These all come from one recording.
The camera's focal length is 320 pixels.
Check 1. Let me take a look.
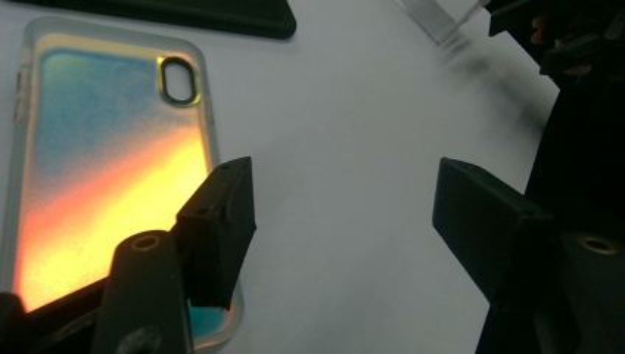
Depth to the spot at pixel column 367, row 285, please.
About 170 mm.

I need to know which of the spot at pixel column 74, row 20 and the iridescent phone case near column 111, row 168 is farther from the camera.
The spot at pixel column 74, row 20.

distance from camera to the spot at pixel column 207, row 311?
About 128 mm.

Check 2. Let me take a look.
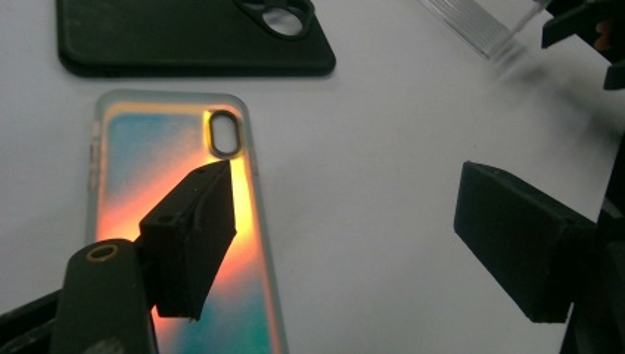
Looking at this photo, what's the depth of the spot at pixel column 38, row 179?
About 138 mm.

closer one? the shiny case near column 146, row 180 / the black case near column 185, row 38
The shiny case.

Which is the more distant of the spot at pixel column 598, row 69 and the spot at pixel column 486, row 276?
The spot at pixel column 598, row 69.

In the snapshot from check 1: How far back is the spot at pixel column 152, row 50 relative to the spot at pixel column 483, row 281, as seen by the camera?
About 91 mm.

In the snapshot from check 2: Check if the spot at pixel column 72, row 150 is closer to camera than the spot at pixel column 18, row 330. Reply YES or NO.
NO.

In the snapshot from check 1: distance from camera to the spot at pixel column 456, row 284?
About 203 mm.

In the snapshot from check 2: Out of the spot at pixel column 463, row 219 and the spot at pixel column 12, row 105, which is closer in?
The spot at pixel column 463, row 219.

